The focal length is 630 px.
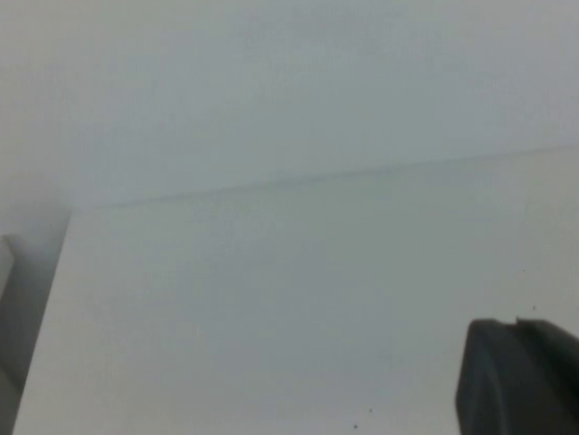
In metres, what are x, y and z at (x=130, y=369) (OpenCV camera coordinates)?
(-0.116, 0.111, 0.462)

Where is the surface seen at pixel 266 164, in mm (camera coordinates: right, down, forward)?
(-21, -49, 576)

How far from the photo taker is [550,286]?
45.6 cm

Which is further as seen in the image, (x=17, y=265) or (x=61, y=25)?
(x=17, y=265)

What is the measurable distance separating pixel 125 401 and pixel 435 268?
247 millimetres

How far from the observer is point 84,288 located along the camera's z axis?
53.4cm

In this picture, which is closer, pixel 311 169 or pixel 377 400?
pixel 377 400

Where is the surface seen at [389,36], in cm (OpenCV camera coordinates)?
(8.0, -14.5, 50.8)

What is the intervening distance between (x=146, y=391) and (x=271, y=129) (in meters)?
0.243

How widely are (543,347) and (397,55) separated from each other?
17.56 inches

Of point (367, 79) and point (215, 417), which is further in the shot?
point (367, 79)

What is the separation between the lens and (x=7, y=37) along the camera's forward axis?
48.5 cm

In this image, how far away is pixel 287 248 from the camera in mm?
528

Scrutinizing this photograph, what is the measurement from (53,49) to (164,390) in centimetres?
27.6

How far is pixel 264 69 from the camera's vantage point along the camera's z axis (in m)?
0.518

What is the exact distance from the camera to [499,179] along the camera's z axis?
1.801 ft

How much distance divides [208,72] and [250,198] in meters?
0.127

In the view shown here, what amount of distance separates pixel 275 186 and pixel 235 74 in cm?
11.9

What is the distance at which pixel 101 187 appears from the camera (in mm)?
581

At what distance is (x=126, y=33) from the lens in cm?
48.9

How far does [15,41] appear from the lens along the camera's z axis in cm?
48.7
